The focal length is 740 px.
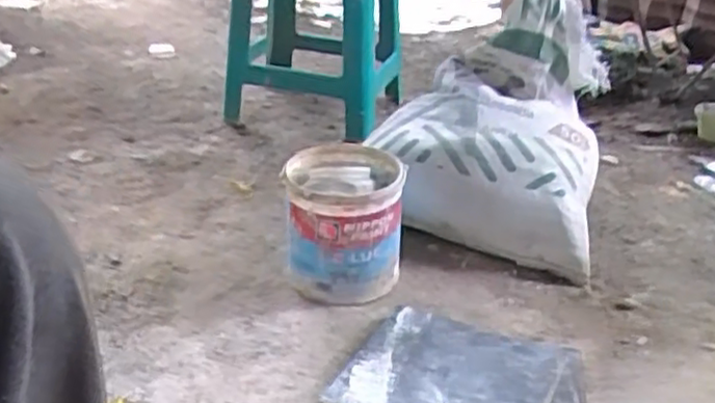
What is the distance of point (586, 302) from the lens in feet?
3.892

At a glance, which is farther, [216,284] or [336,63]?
[336,63]

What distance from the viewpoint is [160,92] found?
1.934m

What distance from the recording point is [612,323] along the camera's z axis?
45.15 inches

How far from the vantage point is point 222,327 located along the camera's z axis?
107.0 centimetres

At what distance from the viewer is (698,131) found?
74.51 inches

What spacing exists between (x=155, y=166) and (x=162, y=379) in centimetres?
65.5

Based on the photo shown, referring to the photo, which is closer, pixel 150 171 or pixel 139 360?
pixel 139 360

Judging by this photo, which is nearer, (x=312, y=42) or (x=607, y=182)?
(x=607, y=182)

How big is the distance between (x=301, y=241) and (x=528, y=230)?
1.266 ft

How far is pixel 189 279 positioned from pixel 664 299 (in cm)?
76.8

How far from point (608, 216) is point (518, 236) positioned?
0.306m

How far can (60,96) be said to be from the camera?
1825 millimetres

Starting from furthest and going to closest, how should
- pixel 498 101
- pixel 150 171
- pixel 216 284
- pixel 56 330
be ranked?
pixel 150 171 → pixel 498 101 → pixel 216 284 → pixel 56 330

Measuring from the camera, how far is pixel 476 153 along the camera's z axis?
122.3cm

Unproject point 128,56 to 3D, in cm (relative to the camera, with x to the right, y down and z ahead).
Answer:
(-65.3, -41.3, 211.8)

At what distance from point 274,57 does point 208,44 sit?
0.344 m

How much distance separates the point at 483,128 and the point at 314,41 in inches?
34.78

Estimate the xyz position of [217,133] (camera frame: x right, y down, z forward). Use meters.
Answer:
(-0.325, -0.158, 1.730)

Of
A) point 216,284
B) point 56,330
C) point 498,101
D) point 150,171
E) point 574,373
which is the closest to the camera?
point 56,330

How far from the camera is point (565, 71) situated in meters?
1.478

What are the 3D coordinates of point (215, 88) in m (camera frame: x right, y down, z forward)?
(-0.369, -0.293, 1.931)

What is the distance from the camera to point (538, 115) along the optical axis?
4.309 feet
